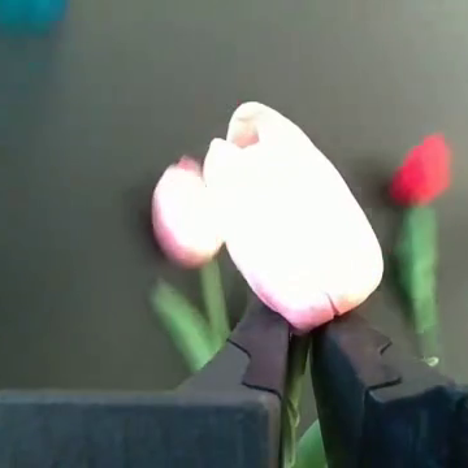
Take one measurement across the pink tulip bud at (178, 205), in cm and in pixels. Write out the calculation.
Real size: about 4.9 cm
Endpoints: (167, 170), (198, 265)
Size in the image = sqrt((198 - 167)^2 + (265 - 170)^2) = 100 px
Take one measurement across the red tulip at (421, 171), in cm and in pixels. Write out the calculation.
Real size: about 3.7 cm
Endpoints: (407, 157), (441, 191)
Size in the image = sqrt((441 - 407)^2 + (191 - 157)^2) = 48 px
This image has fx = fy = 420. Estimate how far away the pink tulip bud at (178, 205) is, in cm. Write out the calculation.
Distance = focal length * real size / size in the image = 420 * 4.9 / 100 = 20.6 cm
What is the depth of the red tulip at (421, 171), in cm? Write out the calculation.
Distance = focal length * real size / size in the image = 420 * 3.7 / 48 = 32.4 cm
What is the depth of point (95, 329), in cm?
19.8
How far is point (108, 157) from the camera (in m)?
0.21
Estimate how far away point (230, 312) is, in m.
0.24
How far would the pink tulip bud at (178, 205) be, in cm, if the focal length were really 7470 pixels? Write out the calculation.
Distance = focal length * real size / size in the image = 7470 * 4.9 / 100 = 366.0 cm
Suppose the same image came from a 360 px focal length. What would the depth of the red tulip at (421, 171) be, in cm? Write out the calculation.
Distance = focal length * real size / size in the image = 360 * 3.7 / 48 = 27.8 cm
